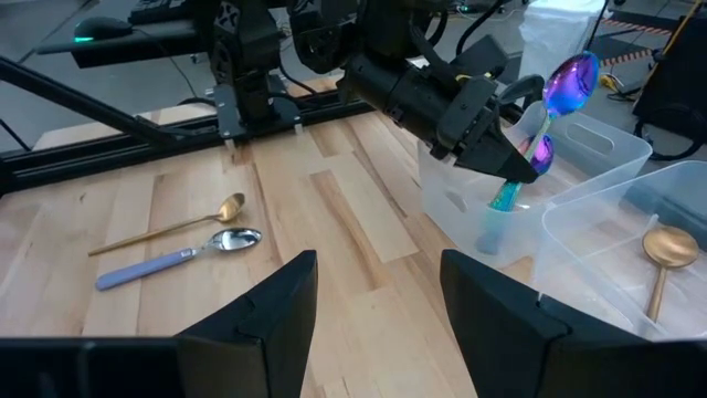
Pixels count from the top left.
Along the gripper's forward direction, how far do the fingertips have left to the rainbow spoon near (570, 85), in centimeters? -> 23.7 cm
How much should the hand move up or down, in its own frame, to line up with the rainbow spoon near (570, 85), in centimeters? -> Up 4.1 cm
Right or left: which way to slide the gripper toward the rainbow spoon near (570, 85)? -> Right
